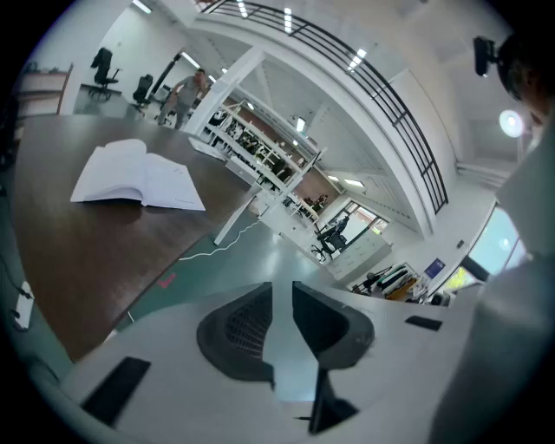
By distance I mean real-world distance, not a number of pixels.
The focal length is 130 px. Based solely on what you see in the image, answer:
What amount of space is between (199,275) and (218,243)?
413 mm

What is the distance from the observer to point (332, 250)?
4.090 metres

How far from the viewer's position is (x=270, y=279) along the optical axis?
5.339 ft

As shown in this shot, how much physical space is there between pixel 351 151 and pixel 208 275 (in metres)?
3.989

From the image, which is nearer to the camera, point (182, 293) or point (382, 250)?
point (182, 293)

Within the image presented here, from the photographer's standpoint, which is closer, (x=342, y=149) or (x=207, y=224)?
(x=207, y=224)

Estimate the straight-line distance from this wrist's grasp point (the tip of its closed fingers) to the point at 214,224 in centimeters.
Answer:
36.1

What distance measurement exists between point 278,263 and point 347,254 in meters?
2.698

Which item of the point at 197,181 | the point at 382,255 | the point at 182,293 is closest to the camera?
the point at 197,181

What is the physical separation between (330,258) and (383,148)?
3684mm

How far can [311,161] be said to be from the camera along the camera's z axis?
1.992 meters

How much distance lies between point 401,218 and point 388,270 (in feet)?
5.978

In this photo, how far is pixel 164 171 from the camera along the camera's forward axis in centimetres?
35.3

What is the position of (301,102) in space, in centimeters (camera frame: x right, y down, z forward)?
(56.2, -311.9, 278.0)

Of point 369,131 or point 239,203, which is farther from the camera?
point 369,131

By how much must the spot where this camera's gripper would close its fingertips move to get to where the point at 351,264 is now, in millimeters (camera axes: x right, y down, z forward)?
(1987, 1210, 3189)

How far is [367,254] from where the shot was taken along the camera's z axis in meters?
3.079

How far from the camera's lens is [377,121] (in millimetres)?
1559

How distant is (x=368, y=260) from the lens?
298.9 centimetres

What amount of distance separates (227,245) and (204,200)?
113.5cm

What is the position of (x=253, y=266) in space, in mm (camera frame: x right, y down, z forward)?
(-330, 585, 1563)

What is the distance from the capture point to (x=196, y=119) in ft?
5.791

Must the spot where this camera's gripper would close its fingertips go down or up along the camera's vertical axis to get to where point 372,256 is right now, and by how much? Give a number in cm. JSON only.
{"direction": "down", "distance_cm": 89.5}

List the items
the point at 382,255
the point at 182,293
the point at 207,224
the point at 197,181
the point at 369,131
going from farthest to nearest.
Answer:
1. the point at 382,255
2. the point at 369,131
3. the point at 182,293
4. the point at 197,181
5. the point at 207,224

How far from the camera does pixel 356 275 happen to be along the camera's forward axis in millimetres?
3177

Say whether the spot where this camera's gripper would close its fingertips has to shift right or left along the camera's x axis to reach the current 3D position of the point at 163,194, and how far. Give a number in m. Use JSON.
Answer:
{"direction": "left", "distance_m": 0.339}

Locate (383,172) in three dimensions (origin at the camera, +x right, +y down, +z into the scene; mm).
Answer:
(2317, -1070, 2397)
